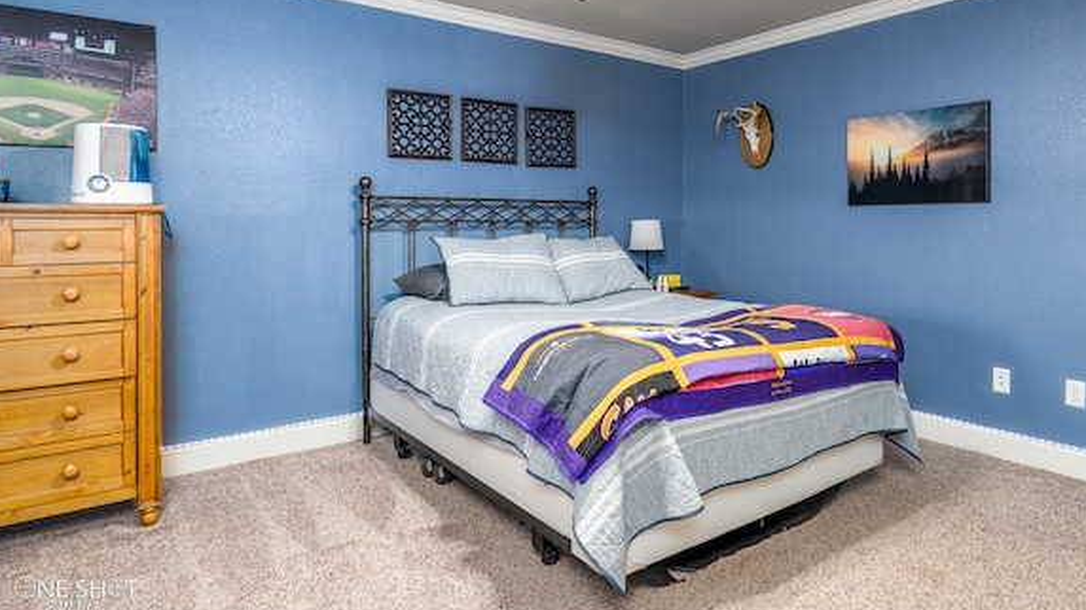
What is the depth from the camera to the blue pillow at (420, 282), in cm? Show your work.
Opposite edges: (393, 281), (447, 281)
True size parallel to the image plane ≈ 27.7 cm
Apparent size = 447 - 393 = 54 px
Focal length ≈ 650 px
Depth = focal length * true size / apparent size = 650 * 27.7 / 54 = 333.4 cm
